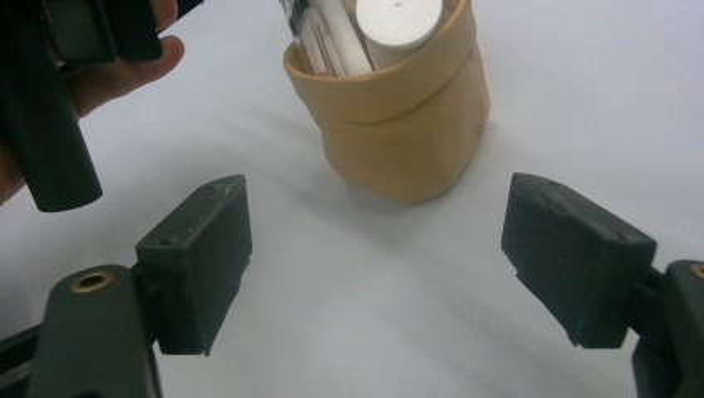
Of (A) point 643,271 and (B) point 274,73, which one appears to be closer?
(A) point 643,271

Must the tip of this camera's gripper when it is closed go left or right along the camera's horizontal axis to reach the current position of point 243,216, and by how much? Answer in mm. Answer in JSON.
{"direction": "left", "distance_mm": 37}

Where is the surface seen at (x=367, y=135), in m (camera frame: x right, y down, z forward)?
(0.006, -0.024, 0.138)

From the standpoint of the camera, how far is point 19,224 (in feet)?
0.904

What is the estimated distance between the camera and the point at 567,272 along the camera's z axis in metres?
0.078

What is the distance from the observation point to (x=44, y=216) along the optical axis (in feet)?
0.893

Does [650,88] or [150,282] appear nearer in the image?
[150,282]

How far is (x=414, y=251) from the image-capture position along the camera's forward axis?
0.160 m

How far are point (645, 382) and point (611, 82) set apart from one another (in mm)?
170

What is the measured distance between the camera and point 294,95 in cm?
26.6

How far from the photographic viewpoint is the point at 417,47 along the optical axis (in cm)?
11.3

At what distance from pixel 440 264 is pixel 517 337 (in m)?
0.039

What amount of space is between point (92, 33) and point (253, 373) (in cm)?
15.8

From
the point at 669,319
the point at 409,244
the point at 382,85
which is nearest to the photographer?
the point at 669,319

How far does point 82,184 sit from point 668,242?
0.262 meters

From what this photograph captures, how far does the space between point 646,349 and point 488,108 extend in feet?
0.450

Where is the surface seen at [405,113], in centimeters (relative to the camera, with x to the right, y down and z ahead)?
(2.0, -3.1, 12.9)

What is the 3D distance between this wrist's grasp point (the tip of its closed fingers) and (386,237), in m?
0.058

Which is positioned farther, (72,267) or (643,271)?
(72,267)

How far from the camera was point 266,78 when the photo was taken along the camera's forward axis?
11.63 inches

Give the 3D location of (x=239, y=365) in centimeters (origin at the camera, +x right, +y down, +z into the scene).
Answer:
(-4.7, 7.1, 15.3)

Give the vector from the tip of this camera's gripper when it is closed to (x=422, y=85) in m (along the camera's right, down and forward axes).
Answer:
(0.016, -0.045, 0.011)

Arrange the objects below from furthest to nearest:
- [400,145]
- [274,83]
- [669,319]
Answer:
1. [274,83]
2. [400,145]
3. [669,319]

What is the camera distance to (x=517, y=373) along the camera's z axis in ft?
0.397

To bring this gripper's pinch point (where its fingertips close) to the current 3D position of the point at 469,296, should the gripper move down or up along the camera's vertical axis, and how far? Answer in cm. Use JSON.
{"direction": "down", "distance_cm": 3.2}

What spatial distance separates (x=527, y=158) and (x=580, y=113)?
38mm

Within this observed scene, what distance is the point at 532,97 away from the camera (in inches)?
7.65
